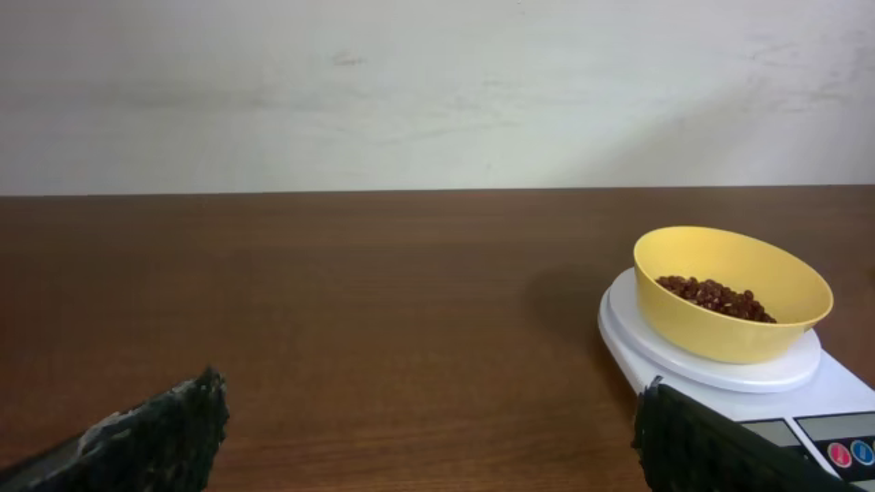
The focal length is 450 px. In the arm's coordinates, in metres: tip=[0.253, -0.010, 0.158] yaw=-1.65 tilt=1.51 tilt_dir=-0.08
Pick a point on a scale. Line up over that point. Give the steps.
Scale: at (795, 397)
Where the gripper would land: below the image
Error right in the image ~ 0.236 m
Error up in the image ~ 0.137 m
Image right, in the arm's axes = (cos(yaw), sin(yaw)) = (cos(-1.65), sin(-1.65)) = (-0.079, -0.997)
Image up, in the arm's axes = (-sin(yaw), cos(yaw)) = (0.997, -0.079)
Move = error right * image right + error up * image up = 0.236 * (-0.079, -0.997) + 0.137 * (0.997, -0.079) = (0.118, -0.246) m
Goal = tip + move = (0.253, -0.010) + (0.118, -0.246) = (0.371, -0.256) m
Distance to move = sqrt(0.118**2 + (-0.246)**2) = 0.273 m
Already lined up (within 0.02 m)? 0.273 >= 0.02, so no
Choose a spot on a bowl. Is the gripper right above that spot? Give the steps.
Bowl: at (706, 253)
Where the gripper would land: below the image
Error right in the image ~ 0.218 m
Error up in the image ~ 0.244 m
Image right, in the arm's axes = (cos(yaw), sin(yaw)) = (cos(-1.65), sin(-1.65)) = (-0.079, -0.997)
Image up, in the arm's axes = (-sin(yaw), cos(yaw)) = (0.997, -0.079)
Move = error right * image right + error up * image up = 0.218 * (-0.079, -0.997) + 0.244 * (0.997, -0.079) = (0.226, -0.237) m
Goal = tip + move = (0.253, -0.010) + (0.226, -0.237) = (0.479, -0.247) m
Distance to move = sqrt(0.226**2 + (-0.237)**2) = 0.327 m
Lined up (within 0.02 m)? 0.327 >= 0.02, so no
